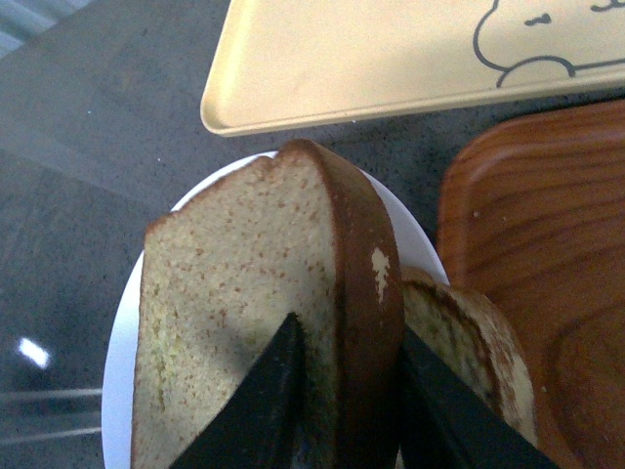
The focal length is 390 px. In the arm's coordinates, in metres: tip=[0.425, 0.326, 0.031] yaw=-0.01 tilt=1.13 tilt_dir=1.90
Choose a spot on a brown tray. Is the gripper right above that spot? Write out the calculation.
Brown tray: pixel (532, 214)
Going straight down, the gripper lands at: (343, 326)
Gap right in the picture ≈ 0.047 m
Gap up in the picture ≈ 0.054 m
Picture right, in the arm's axes = (cos(yaw), sin(yaw)) = (cos(-0.01), sin(-0.01)) = (1.000, -0.010)
Picture up, in the arm's axes = (-sin(yaw), cos(yaw)) = (0.010, 1.000)
Move = gap right * picture right + gap up * picture up = 0.047 * (1.000, -0.010) + 0.054 * (0.010, 1.000) = (0.048, 0.054) m
Target = tip + move = (0.425, 0.326) + (0.048, 0.054) = (0.473, 0.380) m
Distance to move = sqrt(0.048^2 + 0.054^2) = 0.072 m
Lined up (within 0.02 m)? 0.072 >= 0.02, so no
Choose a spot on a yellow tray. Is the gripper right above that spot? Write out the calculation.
Yellow tray: pixel (298, 63)
Going straight down, the gripper lands at: (343, 326)
Gap right in the picture ≈ -0.056 m
Gap up in the picture ≈ 0.193 m
Picture right, in the arm's axes = (cos(yaw), sin(yaw)) = (cos(-0.01), sin(-0.01)) = (1.000, -0.010)
Picture up, in the arm's axes = (-sin(yaw), cos(yaw)) = (0.010, 1.000)
Move = gap right * picture right + gap up * picture up = -0.056 * (1.000, -0.010) + 0.193 * (0.010, 1.000) = (-0.054, 0.194) m
Target = tip + move = (0.425, 0.326) + (-0.054, 0.194) = (0.371, 0.520) m
Distance to move = sqrt((-0.054)^2 + 0.194^2) = 0.201 m
Lined up (within 0.02 m)? 0.201 >= 0.02, so no
